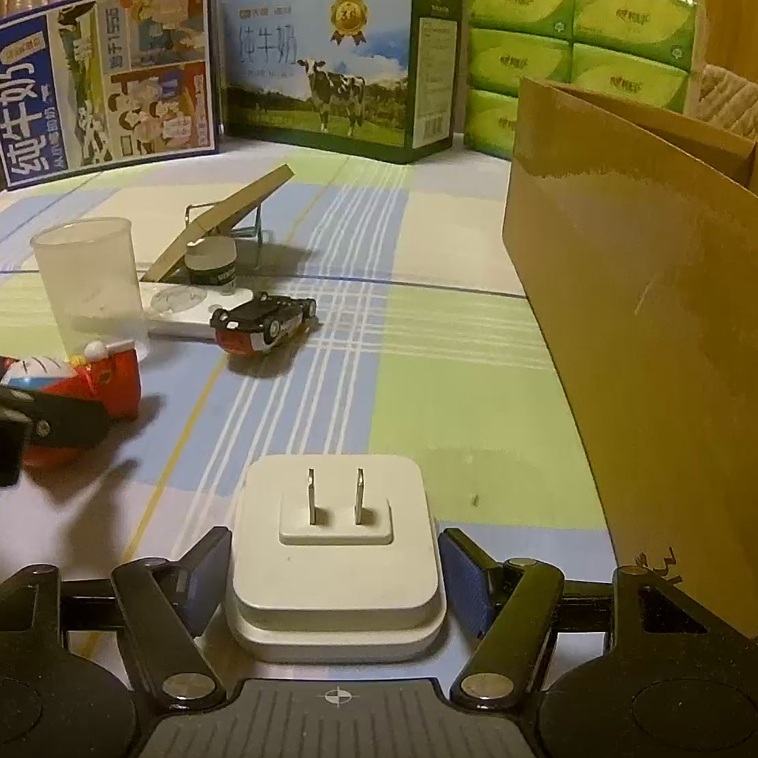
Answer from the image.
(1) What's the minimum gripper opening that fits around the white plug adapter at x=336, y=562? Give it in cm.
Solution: about 5.0 cm
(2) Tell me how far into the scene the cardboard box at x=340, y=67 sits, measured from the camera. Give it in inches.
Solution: about 17.4 in
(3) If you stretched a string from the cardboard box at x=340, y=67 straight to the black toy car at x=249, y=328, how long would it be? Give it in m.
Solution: about 0.397 m
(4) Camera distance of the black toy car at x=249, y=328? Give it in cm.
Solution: about 22.0 cm
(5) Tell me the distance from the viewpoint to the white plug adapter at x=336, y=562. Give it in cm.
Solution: about 11.9 cm
